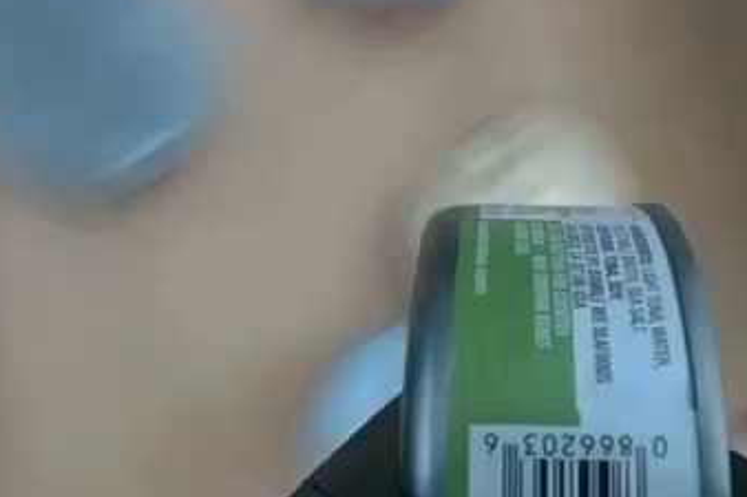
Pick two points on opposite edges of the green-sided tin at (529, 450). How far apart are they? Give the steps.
Actual size ≈ 3.3 cm
Edges: (403, 450), (726, 450)
Apparent size = 726 − 403 = 323 px
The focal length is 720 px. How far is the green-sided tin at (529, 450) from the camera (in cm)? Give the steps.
Distance = focal length × actual size ÷ apparent size = 720 × 3.3 ÷ 323 = 7.4 cm
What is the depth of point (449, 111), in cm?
34.3
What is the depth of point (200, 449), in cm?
27.7
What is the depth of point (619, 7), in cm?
39.5
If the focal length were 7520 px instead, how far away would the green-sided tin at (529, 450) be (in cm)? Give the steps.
Distance = focal length × actual size ÷ apparent size = 7520 × 3.3 ÷ 323 = 76.8 cm
